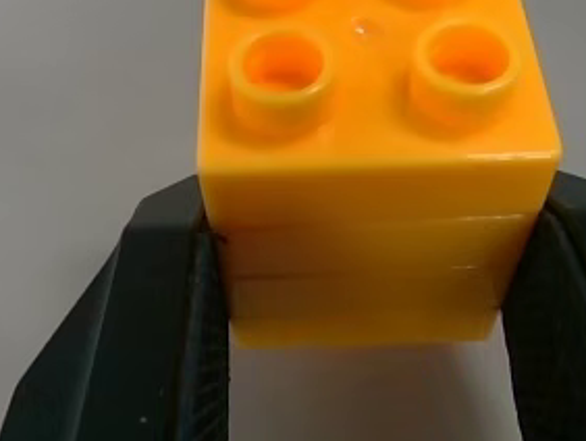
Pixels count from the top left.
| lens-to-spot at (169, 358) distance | 0.066 meters |
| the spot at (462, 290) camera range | 0.091 meters |
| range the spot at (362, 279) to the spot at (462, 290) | 0.011 meters |
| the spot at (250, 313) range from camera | 0.094 meters |
